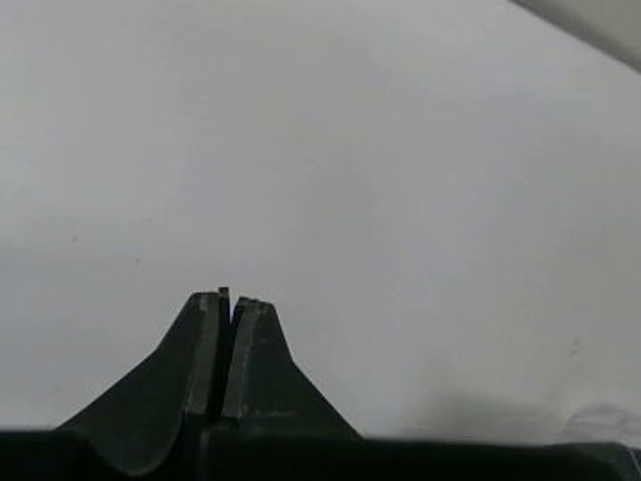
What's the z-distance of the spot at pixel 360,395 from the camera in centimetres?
Around 55.3 cm.
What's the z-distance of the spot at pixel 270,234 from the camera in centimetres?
Around 51.7 cm.
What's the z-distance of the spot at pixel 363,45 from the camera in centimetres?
Around 56.5 cm.
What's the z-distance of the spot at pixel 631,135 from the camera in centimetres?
Around 73.6 cm.
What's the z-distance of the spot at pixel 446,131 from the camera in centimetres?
Around 60.7 cm.
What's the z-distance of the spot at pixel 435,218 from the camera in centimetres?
Around 60.0 cm.
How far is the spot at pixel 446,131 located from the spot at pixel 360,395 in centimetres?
roughly 23.2 cm
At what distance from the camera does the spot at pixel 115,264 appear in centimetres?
Close to 45.7 cm.
